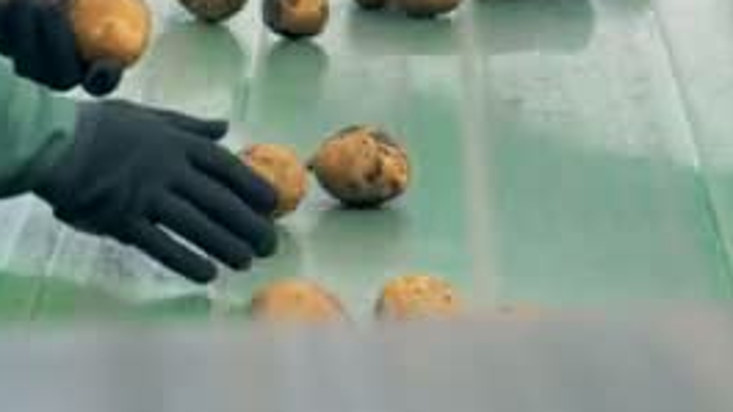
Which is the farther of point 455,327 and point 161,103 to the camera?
point 161,103

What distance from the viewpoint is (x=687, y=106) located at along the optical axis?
2.38 meters

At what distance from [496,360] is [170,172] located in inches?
50.1

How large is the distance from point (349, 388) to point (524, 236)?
1.44m

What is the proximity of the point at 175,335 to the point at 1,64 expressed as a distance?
4.19ft

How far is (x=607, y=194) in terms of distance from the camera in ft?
7.13

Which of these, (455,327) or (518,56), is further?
(518,56)

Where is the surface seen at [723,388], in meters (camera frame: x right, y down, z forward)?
(0.11, 0.06, 0.64)

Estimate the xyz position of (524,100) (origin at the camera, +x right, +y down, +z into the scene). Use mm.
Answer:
(189, -126, 2423)

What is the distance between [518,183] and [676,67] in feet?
1.27

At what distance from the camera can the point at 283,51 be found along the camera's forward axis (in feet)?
8.43

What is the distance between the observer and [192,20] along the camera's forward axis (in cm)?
265

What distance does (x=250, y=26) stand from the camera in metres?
2.64

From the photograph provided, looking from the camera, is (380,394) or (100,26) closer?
(380,394)

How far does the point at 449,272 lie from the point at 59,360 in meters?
1.37

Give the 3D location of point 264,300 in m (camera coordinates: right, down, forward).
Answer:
(-0.09, 0.09, 1.87)

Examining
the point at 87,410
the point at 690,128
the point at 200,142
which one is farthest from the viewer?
the point at 690,128

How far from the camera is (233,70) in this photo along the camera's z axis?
8.22 feet

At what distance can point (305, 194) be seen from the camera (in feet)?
7.08

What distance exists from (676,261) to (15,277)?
644 mm

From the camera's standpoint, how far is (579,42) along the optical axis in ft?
8.58

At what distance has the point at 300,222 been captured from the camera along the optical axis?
2120mm

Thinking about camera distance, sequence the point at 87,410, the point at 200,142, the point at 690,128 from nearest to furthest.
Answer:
the point at 87,410
the point at 200,142
the point at 690,128
